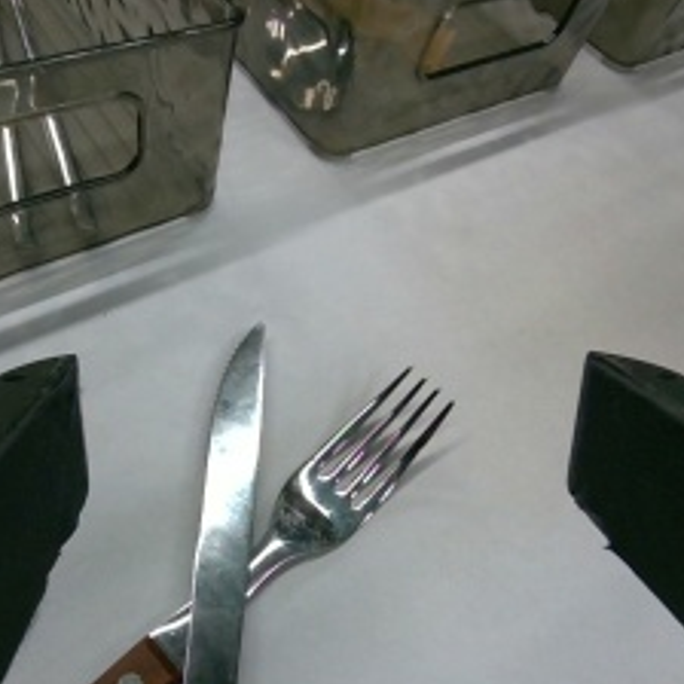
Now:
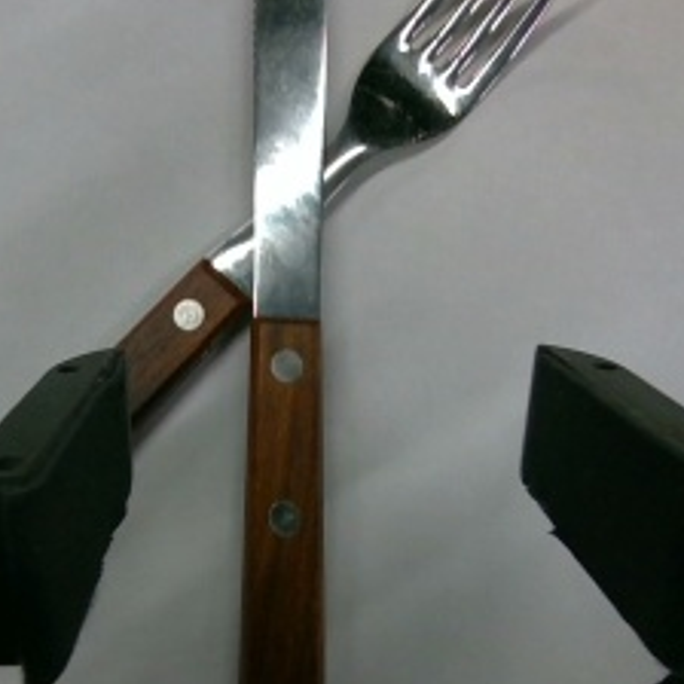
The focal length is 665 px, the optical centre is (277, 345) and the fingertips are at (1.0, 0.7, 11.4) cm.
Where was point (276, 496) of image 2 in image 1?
out of view
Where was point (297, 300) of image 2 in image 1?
[220, 679]
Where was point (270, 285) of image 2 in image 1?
[198, 663]
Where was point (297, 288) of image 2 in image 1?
[221, 667]
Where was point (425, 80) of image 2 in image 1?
[328, 501]
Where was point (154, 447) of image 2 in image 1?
out of view
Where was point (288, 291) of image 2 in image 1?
[213, 670]
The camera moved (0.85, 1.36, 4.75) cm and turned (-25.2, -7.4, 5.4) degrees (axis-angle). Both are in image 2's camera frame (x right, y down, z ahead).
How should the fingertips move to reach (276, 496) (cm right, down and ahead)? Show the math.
In image 1: out of view, so can't triangulate
Depth ≈ 12.3 cm
Right of the camera = (x - centre x) · depth / focal length = (276 - 277) · 12.3 / 665 = 0.0 cm
Down from the camera = (y - centre y) · depth / focal length = (496 - 345) · 12.3 / 665 = 2.8 cm
Offset = (right, down, depth) - fingertips = (0.0, 2.8, 12.3) - (1.0, 0.7, 11.4) = (-1.0, 2.1, 0.9) cm
Between the fingers? no
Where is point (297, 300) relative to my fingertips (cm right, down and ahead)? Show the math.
In image 1: (220, 679)
Lens distortion: small
Corrected for the turn = (220, 679) rotated by (25.2, 7.4, -5.4) degrees = (324, 362)
Parallax in y = 362 - 300 = 62 px
Pixels from centre = 362 - 345 = 17 px
Depth = (focal length · move down - pixels from centre · move ahead) / parallax = (665 · 1.36 - 17 · 4.75) / 62 = (904.4 - 80.75) / 62 = 823.65 / 62 = 13.3 cm
Right of the camera = (x - centre x) · depth / focal length = (297 - 277) · 13.3 / 665 = 0.4 cm
Down from the camera = (y - centre y) · depth / focal length = (300 - 345) · 13.3 / 665 = -0.9 cm
Offset = (right, down, depth) - fingertips = (0.4, -0.9, 13.3) - (1.0, 0.7, 11.4) = (-0.6, -1.6, 1.9) cm
Between the fingers? no
